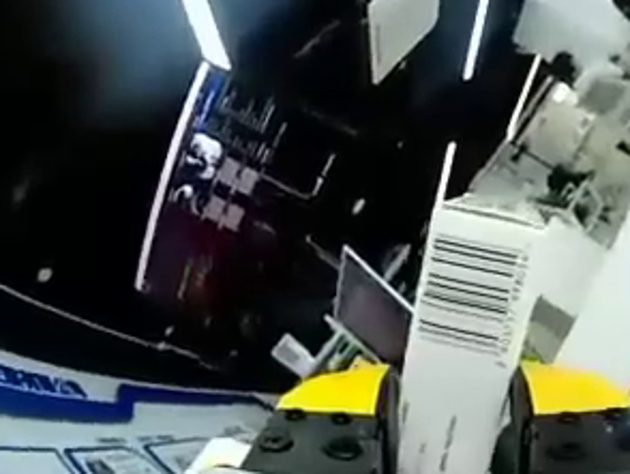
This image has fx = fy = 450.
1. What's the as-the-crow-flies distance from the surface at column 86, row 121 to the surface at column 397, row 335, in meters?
2.221 m.
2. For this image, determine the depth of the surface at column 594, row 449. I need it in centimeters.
6.3 cm.
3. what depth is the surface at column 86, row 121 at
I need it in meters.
2.294 m.
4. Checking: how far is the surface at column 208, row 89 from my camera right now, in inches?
33.2 in.
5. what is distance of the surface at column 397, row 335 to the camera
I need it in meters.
0.834 m.
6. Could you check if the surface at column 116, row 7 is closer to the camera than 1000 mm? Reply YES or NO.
NO.
